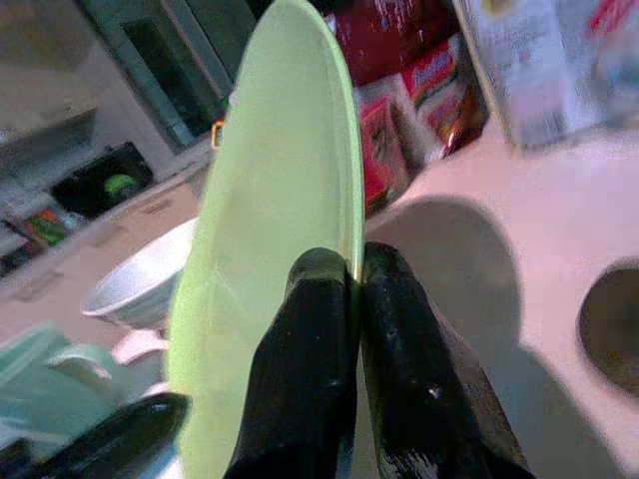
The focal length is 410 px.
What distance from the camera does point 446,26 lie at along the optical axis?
0.356 m

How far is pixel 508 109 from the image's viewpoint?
0.301 meters

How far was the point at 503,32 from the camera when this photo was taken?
271 mm

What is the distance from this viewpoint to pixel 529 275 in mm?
197

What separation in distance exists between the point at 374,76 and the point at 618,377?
32.7 cm

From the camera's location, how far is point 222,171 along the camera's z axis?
25.0cm

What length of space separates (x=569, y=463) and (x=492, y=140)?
1.038 feet

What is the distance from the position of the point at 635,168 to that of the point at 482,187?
0.095 metres

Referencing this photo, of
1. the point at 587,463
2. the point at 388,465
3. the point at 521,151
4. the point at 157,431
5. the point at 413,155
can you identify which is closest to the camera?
the point at 388,465

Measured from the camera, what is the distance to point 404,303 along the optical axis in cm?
6.9

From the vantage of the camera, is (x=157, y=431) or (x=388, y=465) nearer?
(x=388, y=465)

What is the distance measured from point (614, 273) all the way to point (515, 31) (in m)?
0.187

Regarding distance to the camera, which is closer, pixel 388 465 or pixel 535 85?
pixel 388 465

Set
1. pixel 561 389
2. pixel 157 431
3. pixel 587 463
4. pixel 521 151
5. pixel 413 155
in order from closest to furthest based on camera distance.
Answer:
pixel 587 463 < pixel 561 389 < pixel 157 431 < pixel 521 151 < pixel 413 155

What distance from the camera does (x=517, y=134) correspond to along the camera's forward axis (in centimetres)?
31.0

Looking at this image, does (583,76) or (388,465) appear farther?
(583,76)

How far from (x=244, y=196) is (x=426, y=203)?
0.551 feet

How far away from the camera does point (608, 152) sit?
0.263 m

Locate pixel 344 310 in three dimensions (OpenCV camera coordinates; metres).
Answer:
(0.004, 0.013, 0.070)

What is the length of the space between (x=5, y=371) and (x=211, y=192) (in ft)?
0.520

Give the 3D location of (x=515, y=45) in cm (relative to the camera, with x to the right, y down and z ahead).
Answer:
(13.4, -13.1, 27.2)

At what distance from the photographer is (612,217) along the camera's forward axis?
0.207 m

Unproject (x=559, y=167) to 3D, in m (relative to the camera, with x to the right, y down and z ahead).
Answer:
(0.167, -0.048, 0.278)
